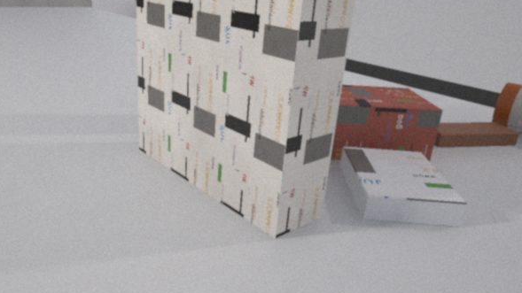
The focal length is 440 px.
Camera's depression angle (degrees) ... 22 deg
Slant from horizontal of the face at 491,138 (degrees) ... 89 deg
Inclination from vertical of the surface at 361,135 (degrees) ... 0 deg
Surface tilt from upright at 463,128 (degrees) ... 90 deg
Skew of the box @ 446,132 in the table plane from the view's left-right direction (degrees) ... 15 deg
